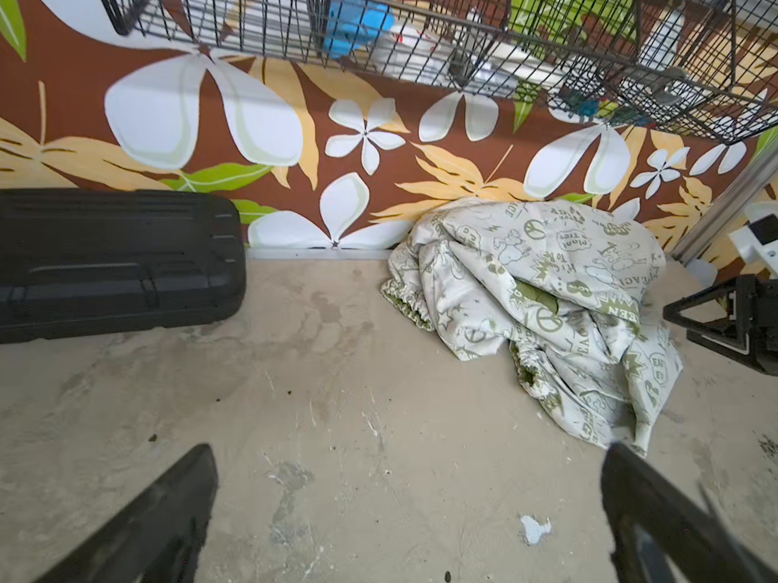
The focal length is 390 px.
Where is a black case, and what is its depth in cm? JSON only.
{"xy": [27, 264], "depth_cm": 32.7}
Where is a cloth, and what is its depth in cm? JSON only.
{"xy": [536, 274], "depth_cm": 46.8}
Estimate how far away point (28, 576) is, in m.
0.252
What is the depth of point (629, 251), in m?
0.551
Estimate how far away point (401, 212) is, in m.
0.561
